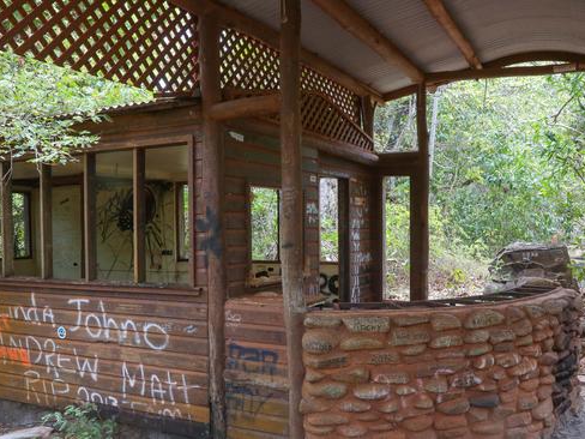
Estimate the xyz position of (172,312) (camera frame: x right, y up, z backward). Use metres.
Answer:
(-1.14, -0.88, -4.86)

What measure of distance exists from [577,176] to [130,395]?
886cm

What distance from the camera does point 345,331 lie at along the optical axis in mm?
3775

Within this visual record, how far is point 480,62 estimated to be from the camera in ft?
22.0

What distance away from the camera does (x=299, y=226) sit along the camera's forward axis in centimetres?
386

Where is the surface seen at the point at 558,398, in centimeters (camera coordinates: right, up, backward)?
(239, -162, -453)

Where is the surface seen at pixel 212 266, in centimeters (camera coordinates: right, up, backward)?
(-71, -42, -457)

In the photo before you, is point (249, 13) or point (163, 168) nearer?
point (249, 13)

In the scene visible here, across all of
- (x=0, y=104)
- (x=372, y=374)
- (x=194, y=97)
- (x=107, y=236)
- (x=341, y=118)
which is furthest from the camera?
(x=107, y=236)

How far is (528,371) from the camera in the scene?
4.09m

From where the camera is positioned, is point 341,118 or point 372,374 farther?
point 341,118

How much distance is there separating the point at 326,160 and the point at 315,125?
0.61 meters

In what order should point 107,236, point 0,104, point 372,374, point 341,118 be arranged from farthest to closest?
point 107,236 > point 341,118 > point 0,104 > point 372,374

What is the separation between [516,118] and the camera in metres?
15.4

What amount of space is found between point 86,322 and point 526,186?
40.0 feet

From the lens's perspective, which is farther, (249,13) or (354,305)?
(249,13)

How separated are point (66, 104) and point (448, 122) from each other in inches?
490

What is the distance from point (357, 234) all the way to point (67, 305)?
4.11m

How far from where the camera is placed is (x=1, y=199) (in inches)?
247

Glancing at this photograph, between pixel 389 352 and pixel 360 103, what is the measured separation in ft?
17.0

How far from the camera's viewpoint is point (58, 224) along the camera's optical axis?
939 centimetres

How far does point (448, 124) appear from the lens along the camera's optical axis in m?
15.7

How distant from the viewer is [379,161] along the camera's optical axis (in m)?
8.15
